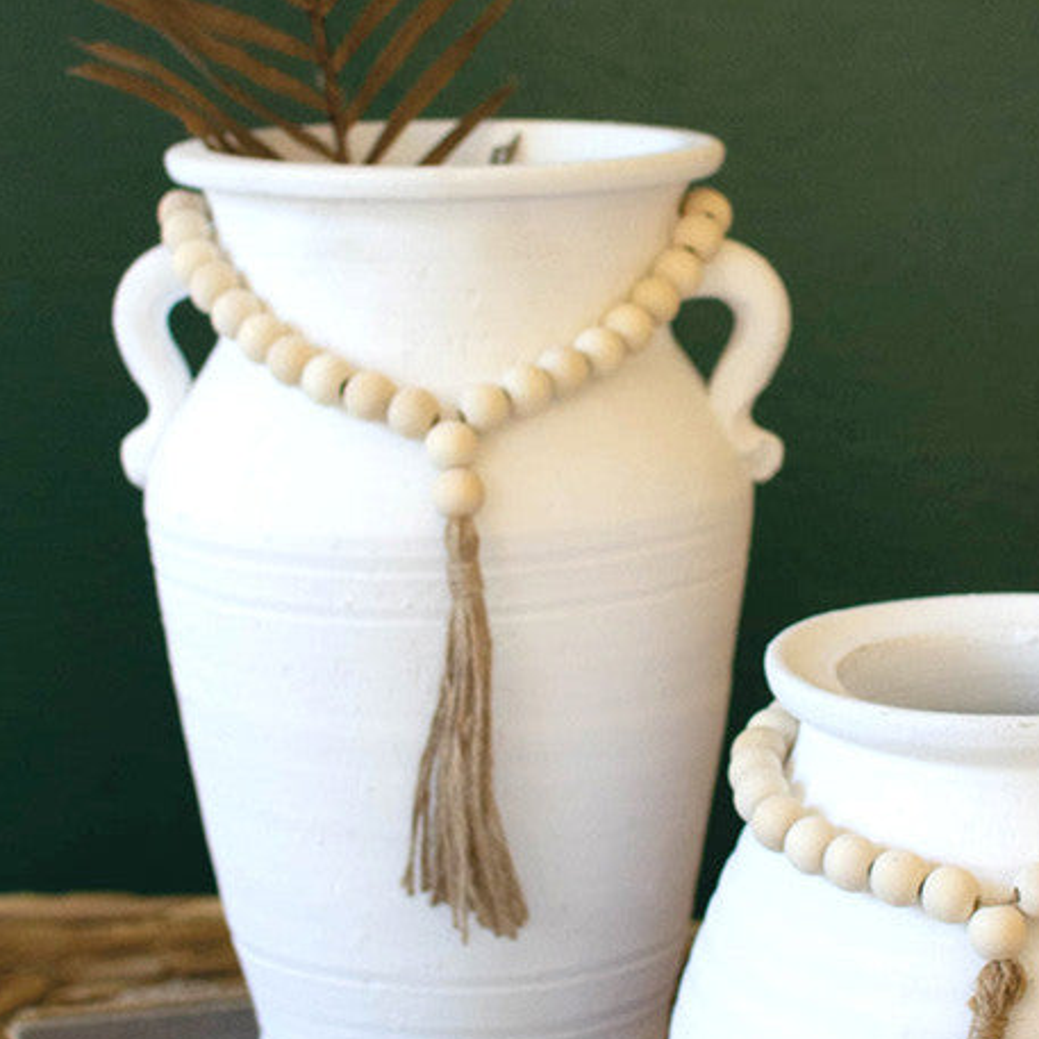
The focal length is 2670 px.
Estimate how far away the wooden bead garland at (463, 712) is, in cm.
95.3
